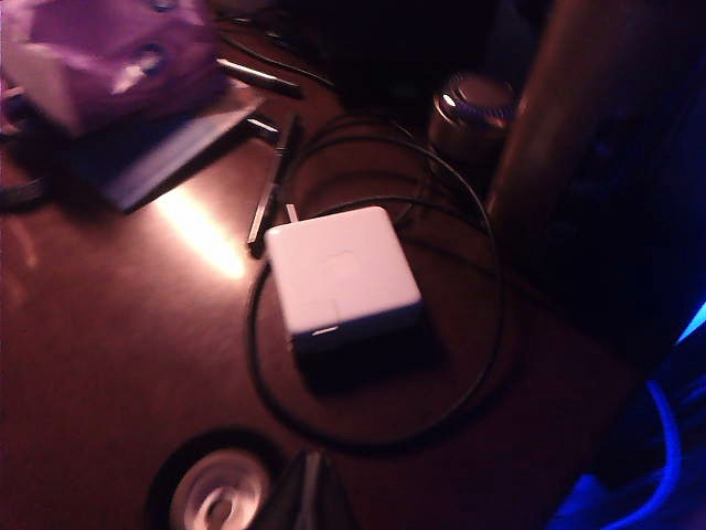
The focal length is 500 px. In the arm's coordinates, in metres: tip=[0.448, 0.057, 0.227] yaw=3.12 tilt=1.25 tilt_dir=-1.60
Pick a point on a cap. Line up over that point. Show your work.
Cap: at (214, 498)
Where the gripper would land: below the picture
Offset right in the picture ≈ -0.048 m
Offset up in the picture ≈ 0.026 m
Picture right, in the arm's axes = (cos(yaw), sin(yaw)) = (cos(3.12), sin(3.12)) = (-1.000, 0.022)
Picture up, in the arm's axes = (-sin(yaw), cos(yaw)) = (-0.022, -1.000)
Move = offset right * picture right + offset up * picture up = -0.048 * (-1.000, 0.022) + 0.026 * (-0.022, -1.000) = (0.047, -0.027) m
Goal = tip + move = (0.448, 0.057) + (0.047, -0.027) = (0.495, 0.030) m
Distance to move = sqrt(0.047^2 + (-0.027)^2) = 0.054 m
Lined up before the move (within 0.02 m)? 0.054 >= 0.02, so no
